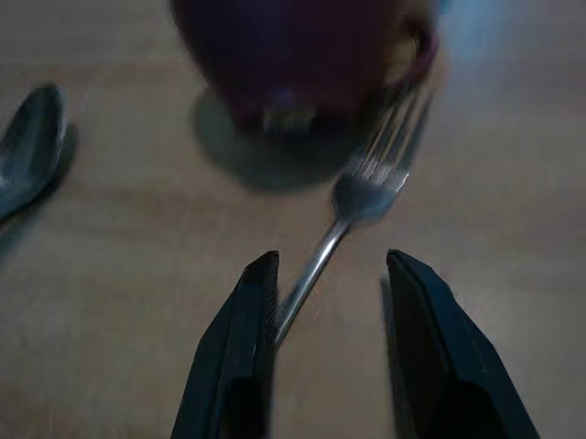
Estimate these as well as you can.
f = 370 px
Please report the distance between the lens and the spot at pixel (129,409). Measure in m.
The camera is 0.102m from the spot at pixel (129,409).
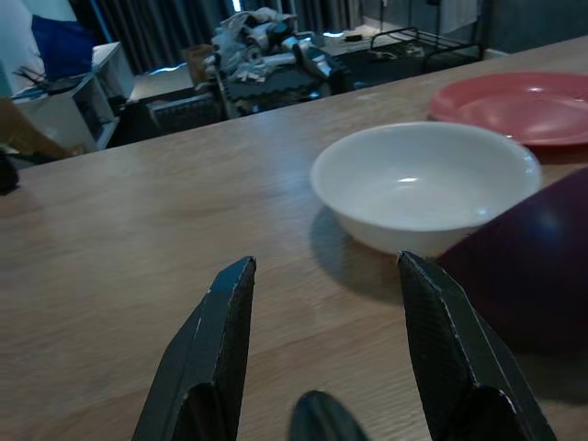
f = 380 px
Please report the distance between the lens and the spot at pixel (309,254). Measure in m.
The camera is 0.278m from the spot at pixel (309,254).
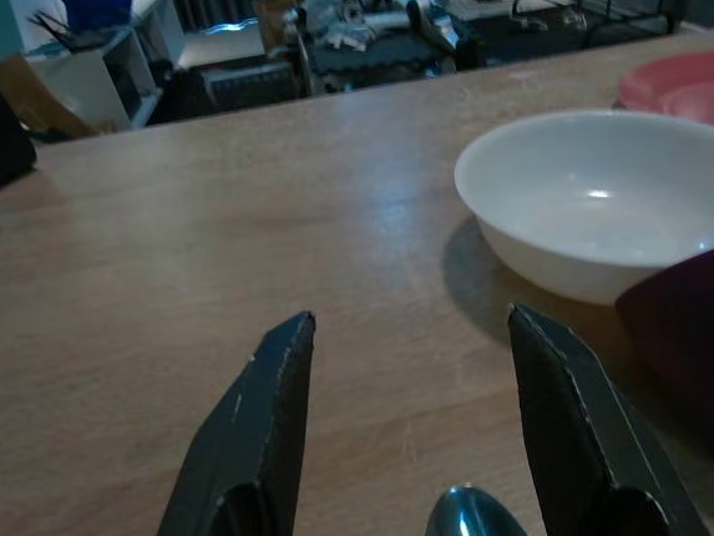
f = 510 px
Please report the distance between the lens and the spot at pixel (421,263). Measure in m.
The camera is 0.282m from the spot at pixel (421,263).
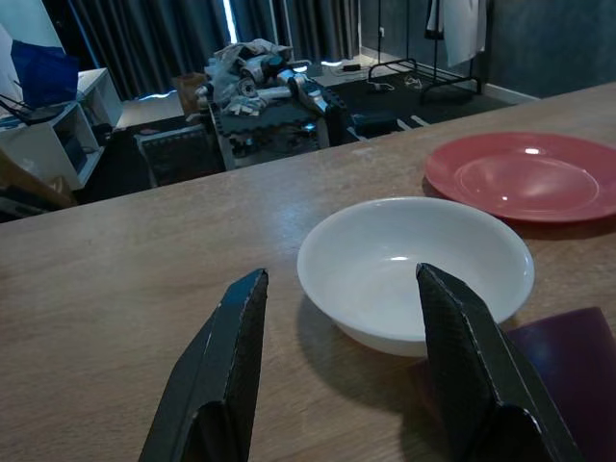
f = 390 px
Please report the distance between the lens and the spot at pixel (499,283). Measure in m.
The camera is 0.271m from the spot at pixel (499,283).
